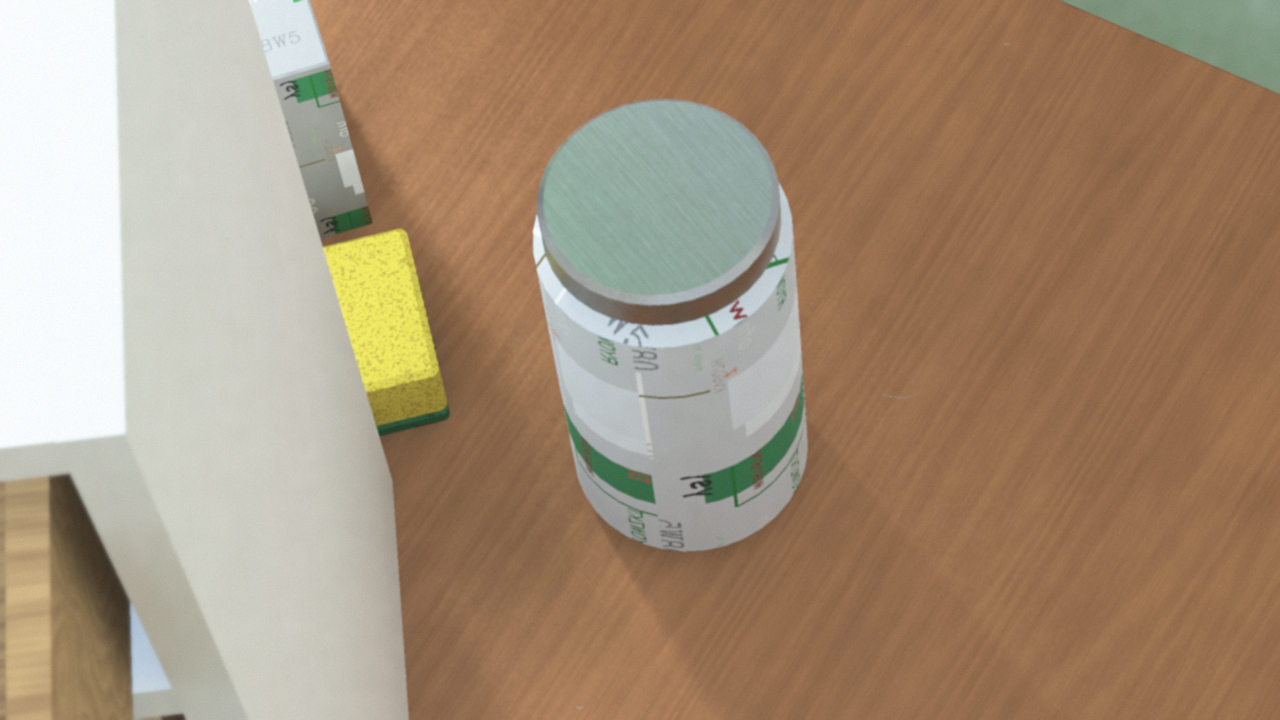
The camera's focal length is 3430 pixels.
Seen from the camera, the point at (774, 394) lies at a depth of 990 millimeters.
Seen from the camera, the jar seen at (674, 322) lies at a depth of 932 millimeters.
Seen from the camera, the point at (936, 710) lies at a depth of 1021 millimeters.
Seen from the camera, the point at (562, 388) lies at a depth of 1006 millimeters.
